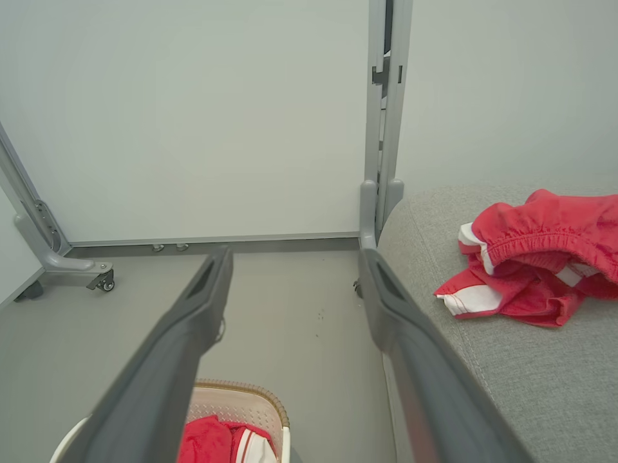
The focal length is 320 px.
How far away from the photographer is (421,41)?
666 millimetres

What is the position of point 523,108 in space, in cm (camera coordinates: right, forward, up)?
(47.7, 73.4, 27.4)

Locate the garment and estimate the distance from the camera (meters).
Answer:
[566,251], 0.262 meters

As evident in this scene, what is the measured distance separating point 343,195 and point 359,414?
51.2 cm

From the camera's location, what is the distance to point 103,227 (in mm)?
930

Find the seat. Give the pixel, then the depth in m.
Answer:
(579, 379), 0.248 m

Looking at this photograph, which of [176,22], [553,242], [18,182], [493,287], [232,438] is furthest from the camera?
[18,182]

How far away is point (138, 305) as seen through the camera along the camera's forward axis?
0.826 meters

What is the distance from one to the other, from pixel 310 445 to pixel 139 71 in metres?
0.849

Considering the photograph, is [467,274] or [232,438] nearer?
[467,274]

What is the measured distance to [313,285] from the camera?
85.1 centimetres

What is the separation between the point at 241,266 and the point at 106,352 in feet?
1.313

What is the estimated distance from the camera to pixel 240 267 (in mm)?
924

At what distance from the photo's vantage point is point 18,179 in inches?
31.82

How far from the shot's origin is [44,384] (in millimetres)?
641

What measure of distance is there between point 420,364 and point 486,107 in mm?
823

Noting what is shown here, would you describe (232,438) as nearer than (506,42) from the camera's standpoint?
Yes

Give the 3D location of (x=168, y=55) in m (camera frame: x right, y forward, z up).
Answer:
(-0.314, 0.675, 0.395)

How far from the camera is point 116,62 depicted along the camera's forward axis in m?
0.681
